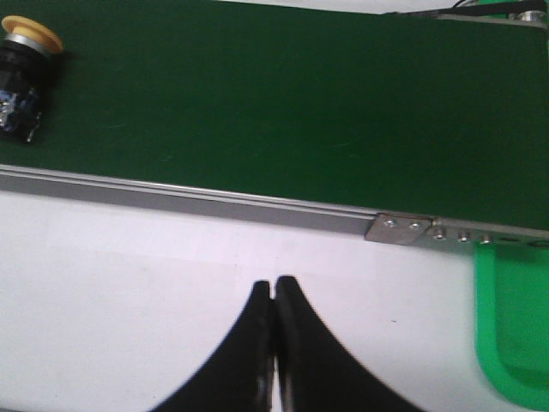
The fingertips would draw level with the green tray located at (511, 274) after a forward move of 17.9 cm.
Measured sideways from the fingers, the position of the green tray located at (511, 274) is 17.4 cm to the right.
